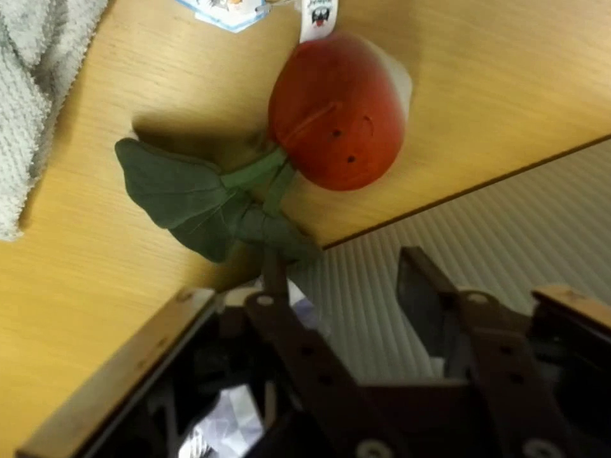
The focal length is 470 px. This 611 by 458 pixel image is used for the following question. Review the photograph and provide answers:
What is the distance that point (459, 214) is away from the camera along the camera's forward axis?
31.0cm

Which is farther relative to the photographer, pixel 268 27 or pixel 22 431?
pixel 22 431

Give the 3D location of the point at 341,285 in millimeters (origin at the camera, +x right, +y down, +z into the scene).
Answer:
(22, 36, 298)

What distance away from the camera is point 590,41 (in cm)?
28.1

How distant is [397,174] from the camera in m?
0.323

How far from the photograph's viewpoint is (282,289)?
0.434ft

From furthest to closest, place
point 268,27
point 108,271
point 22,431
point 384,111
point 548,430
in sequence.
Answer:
point 22,431, point 108,271, point 268,27, point 384,111, point 548,430

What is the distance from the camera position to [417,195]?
1.089 feet

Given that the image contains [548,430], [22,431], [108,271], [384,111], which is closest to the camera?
[548,430]

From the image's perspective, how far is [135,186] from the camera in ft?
0.914

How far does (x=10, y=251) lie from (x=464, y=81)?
13.77 inches

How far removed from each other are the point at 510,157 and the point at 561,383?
223mm

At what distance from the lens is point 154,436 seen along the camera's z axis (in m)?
0.080

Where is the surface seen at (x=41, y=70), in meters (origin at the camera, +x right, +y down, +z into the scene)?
(-0.148, -0.089, 0.250)

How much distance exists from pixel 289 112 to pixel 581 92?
0.610 feet

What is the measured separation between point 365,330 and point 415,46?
166 millimetres

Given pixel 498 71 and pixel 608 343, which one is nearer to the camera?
pixel 608 343

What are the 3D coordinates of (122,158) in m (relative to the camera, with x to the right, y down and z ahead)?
(-0.111, -0.043, 0.276)

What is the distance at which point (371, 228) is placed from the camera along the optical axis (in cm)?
34.6

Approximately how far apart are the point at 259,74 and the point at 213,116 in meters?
0.041

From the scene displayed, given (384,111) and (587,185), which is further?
(587,185)

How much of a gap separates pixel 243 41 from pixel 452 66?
0.410 feet

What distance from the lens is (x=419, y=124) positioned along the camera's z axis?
30.5 cm
